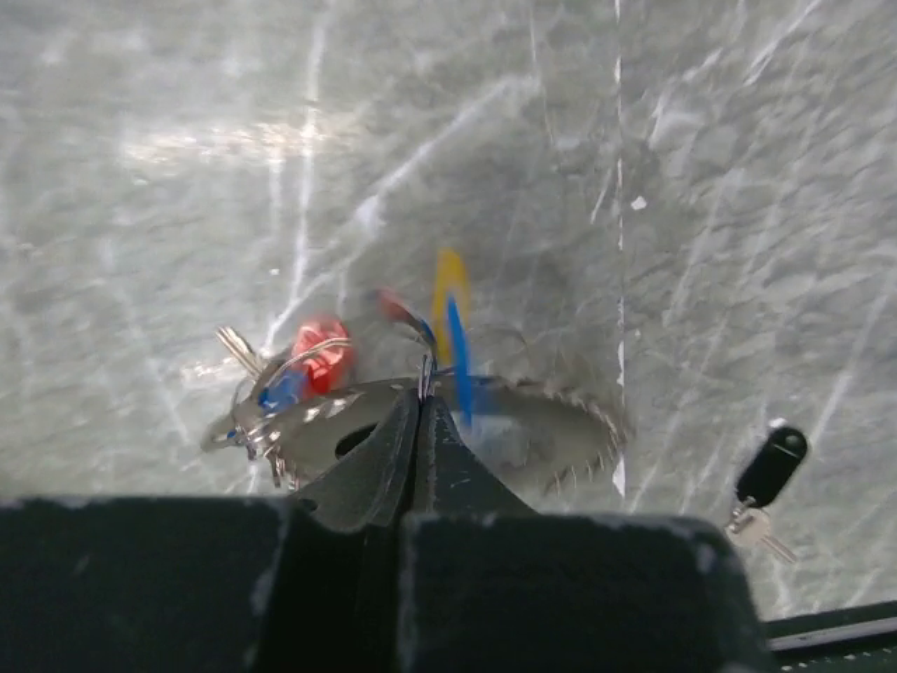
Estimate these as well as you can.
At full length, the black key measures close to 0.045 metres.
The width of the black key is 0.021 metres.
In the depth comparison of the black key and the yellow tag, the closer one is the yellow tag.
